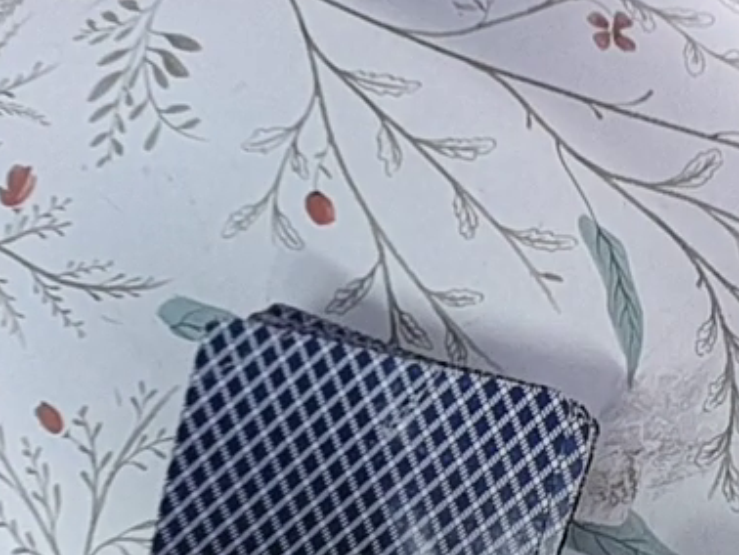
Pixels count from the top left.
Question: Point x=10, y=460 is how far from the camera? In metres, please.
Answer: Around 0.136 m.

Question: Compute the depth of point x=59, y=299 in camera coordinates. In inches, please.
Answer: Around 5.6 in.

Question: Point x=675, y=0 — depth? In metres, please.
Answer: Around 0.141 m.

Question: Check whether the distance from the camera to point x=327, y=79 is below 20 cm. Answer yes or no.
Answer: Yes.

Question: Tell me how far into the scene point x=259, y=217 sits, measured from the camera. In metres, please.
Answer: Around 0.141 m.

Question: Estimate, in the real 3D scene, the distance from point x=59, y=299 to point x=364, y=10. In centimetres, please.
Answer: Around 9.9 cm.

